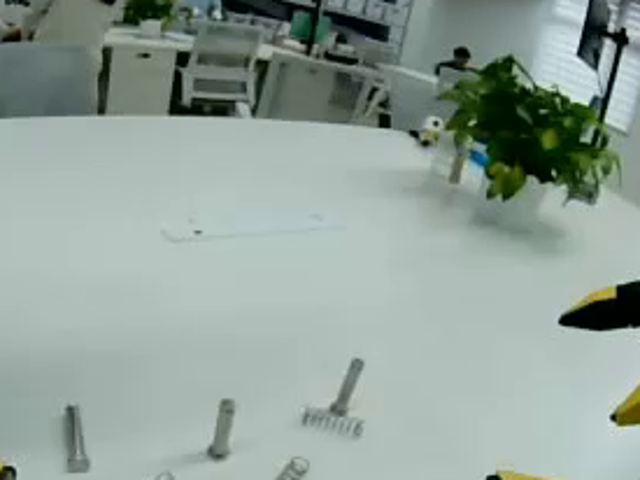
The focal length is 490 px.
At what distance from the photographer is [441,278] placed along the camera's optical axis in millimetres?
704

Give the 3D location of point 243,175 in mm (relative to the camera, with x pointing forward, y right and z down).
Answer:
(892, -140, -118)

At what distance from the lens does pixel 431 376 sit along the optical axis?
49.3 centimetres

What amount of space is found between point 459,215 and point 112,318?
73.7 cm

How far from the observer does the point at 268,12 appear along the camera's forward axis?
18.278 ft

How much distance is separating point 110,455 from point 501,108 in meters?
0.859

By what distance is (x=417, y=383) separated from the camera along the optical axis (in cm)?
47.9

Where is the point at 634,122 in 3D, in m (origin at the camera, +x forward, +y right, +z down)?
(4.610, 3.571, -1.315)

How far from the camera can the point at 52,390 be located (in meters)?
0.347

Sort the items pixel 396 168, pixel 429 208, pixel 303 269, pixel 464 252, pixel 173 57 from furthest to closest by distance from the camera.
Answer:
pixel 173 57 > pixel 396 168 > pixel 429 208 > pixel 464 252 > pixel 303 269

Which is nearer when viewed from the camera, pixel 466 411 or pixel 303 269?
pixel 466 411

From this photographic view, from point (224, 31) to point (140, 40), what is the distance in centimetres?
56.0

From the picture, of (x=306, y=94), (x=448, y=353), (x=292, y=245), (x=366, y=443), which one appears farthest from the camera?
(x=306, y=94)

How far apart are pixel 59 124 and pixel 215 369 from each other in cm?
80.8

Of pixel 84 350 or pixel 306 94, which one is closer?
pixel 84 350

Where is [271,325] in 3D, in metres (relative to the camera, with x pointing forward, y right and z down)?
(0.508, -0.051, 0.089)

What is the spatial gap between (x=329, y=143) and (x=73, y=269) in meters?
0.866

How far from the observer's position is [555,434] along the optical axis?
44.5 cm

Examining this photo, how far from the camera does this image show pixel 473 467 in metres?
0.388

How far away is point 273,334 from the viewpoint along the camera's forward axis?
0.496 m

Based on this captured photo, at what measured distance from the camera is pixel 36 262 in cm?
49.5

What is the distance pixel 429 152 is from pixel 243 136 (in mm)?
606

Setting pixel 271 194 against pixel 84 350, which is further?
pixel 271 194
